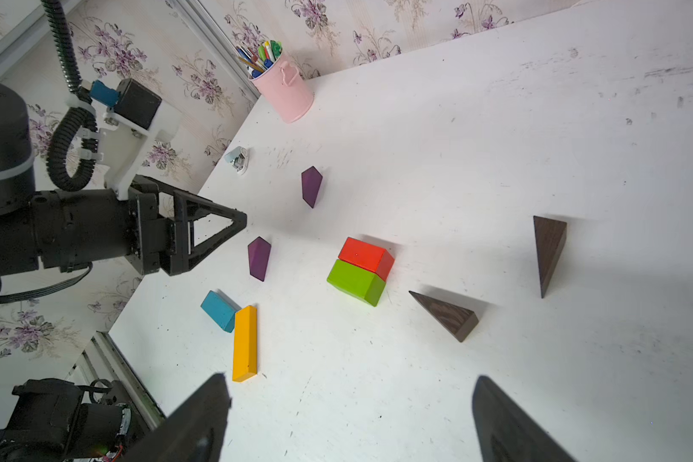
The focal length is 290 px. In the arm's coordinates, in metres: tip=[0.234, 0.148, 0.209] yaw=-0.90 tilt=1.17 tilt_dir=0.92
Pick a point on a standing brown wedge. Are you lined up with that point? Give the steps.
Standing brown wedge: at (549, 249)
Where the gripper would land if lowered straight down: (465, 431)
Gap right in the image ≈ 0.103 m
Gap up in the image ≈ 0.121 m
Image right, in the arm's axes = (cos(yaw), sin(yaw)) = (cos(-0.90), sin(-0.90)) = (0.622, -0.783)
Image up, in the arm's axes = (-sin(yaw), cos(yaw)) = (0.783, 0.622)
Move = gap right × image right + gap up × image up = 0.103 × (0.622, -0.783) + 0.121 × (0.783, 0.622) = (0.159, -0.005) m
New position = tip + move = (0.234, 0.148) + (0.159, -0.005) = (0.393, 0.143) m
Length of the move = √(0.159² + (-0.005)²) = 0.159 m
Lined up (within 0.02 m)? 0.159 ≥ 0.02, so no
